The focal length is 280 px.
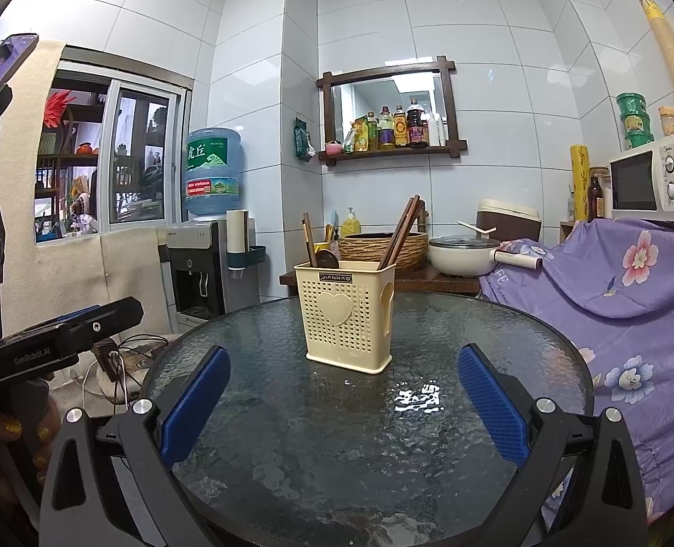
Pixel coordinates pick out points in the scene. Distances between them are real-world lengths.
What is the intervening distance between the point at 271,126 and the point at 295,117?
0.545ft

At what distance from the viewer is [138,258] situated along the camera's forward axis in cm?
100.8

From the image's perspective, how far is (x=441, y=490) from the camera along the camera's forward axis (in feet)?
0.58

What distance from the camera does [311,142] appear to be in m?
1.37

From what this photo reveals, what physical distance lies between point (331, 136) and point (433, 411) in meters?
1.47

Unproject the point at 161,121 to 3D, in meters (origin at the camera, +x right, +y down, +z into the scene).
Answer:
(-0.880, -0.745, 1.055)

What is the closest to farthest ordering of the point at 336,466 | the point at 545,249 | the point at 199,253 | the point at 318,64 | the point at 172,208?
the point at 336,466
the point at 545,249
the point at 199,253
the point at 172,208
the point at 318,64

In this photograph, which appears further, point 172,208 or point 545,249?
point 172,208

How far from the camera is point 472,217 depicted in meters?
1.26

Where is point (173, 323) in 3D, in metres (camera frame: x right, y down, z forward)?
(-0.784, 0.247, 1.186)

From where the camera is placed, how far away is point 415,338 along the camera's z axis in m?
0.51

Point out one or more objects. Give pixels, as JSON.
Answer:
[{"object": "purple flowered cloth", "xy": [620, 289]}, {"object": "wooden bench", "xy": [435, 284]}, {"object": "microwave", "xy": [647, 179]}]

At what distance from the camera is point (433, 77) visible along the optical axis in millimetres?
1168

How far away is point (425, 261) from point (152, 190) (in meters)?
1.32

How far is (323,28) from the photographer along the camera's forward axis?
130.3cm

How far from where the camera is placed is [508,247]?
2.936 feet

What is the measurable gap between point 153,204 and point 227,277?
55.0 cm
